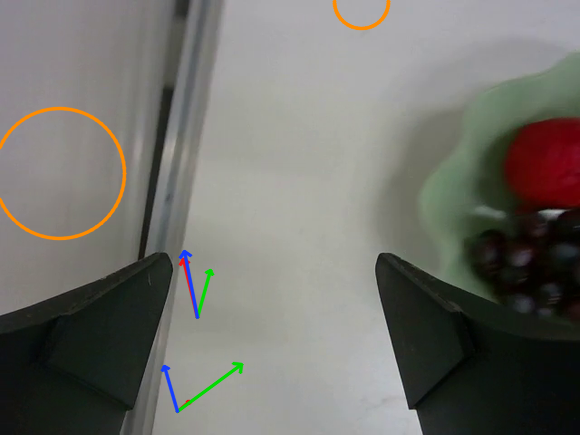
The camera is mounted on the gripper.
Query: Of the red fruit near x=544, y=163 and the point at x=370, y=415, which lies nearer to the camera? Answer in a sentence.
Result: The nearer one is the red fruit near x=544, y=163.
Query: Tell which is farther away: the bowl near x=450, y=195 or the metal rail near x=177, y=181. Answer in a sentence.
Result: The more distant is the metal rail.
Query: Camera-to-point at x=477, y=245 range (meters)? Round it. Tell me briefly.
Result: 0.26 m from the camera.
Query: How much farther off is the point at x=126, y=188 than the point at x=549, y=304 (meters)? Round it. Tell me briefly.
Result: 0.08 m, approximately.
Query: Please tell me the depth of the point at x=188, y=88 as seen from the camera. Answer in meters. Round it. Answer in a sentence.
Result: The depth is 0.31 m.
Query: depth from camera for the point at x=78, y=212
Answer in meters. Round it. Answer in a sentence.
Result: I'd estimate 0.31 m.
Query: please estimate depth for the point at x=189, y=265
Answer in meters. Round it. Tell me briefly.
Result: 0.31 m.
